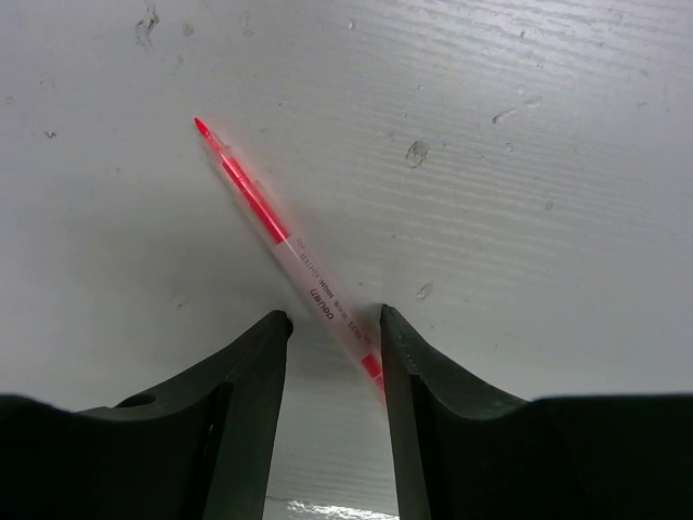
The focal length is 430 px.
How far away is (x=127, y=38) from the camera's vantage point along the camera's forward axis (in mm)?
126

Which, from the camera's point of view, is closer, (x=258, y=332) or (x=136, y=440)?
(x=136, y=440)

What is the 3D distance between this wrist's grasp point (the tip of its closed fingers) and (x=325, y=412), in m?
0.04

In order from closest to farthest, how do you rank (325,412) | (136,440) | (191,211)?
1. (136,440)
2. (191,211)
3. (325,412)

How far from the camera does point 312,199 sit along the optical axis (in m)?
0.14

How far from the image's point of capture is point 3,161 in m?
0.14

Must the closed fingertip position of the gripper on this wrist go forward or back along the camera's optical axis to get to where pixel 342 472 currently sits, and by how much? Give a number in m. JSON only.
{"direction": "forward", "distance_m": 0.021}

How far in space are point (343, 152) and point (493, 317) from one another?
77mm

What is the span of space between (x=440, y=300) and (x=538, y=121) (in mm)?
65

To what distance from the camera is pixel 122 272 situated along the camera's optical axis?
0.15m

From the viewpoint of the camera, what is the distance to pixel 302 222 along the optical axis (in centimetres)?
14.2

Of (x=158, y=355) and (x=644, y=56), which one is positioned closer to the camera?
(x=644, y=56)

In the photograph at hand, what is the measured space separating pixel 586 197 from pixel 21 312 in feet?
0.65

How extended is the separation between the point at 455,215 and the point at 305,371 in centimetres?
7.7

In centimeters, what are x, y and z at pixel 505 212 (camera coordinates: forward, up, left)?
(14.0, 1.6, -5.1)

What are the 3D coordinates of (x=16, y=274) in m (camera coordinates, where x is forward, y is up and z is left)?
(0.148, -0.004, 0.116)

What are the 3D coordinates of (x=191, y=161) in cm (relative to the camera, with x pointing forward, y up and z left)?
(13.6, 3.2, 5.0)

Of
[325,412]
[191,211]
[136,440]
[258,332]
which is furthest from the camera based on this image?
[325,412]

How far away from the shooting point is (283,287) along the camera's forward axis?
14.8 cm

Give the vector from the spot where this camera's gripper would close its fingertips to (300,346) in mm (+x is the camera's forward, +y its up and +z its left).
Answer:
(5, -11, 12)

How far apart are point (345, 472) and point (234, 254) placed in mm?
98

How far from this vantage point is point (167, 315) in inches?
5.97

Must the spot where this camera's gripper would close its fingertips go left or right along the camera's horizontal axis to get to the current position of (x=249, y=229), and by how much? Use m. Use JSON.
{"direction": "left", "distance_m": 0.028}

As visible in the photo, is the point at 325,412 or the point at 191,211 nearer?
the point at 191,211

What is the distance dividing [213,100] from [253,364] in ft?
0.27

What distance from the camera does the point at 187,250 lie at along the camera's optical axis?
0.14m

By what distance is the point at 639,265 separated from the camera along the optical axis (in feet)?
0.47
